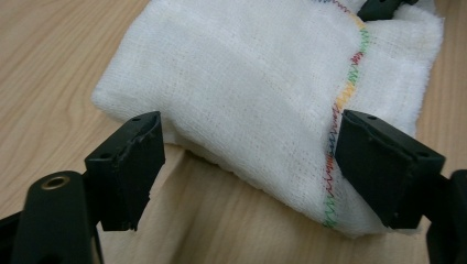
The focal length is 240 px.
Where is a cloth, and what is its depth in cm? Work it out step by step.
Location: (250, 69)
Endpoints: (120, 45), (414, 127)
Size in pixels = √((414 − 120)² + (127 − 45)²) = 305 px
Actual size ≈ 13.1 cm
Depth = focal length × actual size ÷ size in pixels = 240 × 13.1 ÷ 305 = 10.3 cm
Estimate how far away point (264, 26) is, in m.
0.109
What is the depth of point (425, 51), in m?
0.112
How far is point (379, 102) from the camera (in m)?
0.104
